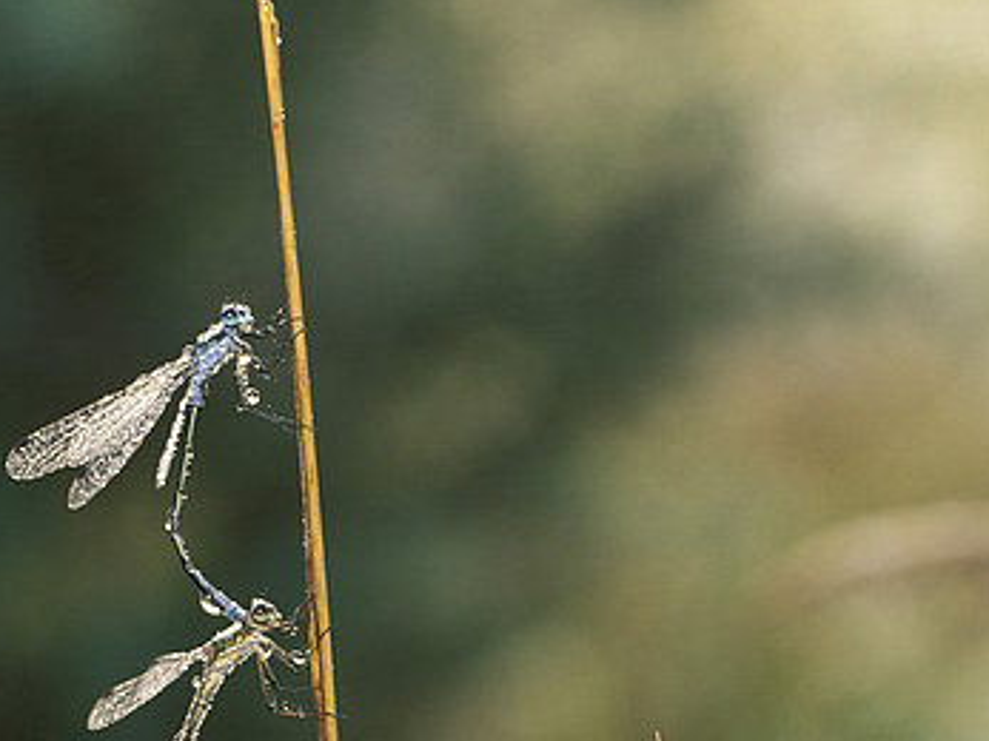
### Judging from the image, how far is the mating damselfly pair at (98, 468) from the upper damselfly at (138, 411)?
Just about 7 mm.

